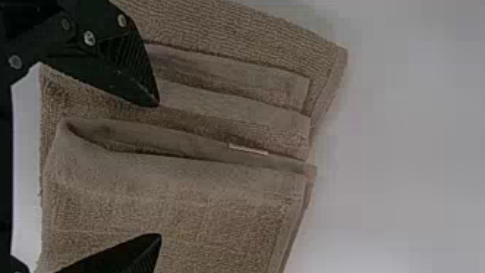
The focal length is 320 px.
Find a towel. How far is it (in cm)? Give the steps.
Position in the image: (141, 178)
Edge pixels: (45, 188), (289, 249)
Apparent size = sqrt((289 - 45)**2 + (249 - 188)**2) = 252 px
True size ~ 17.0 cm
Depth = focal length * true size / apparent size = 320 * 17.0 / 252 = 21.6 cm
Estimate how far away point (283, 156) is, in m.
0.228
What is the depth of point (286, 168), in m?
0.227
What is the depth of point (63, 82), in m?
0.195
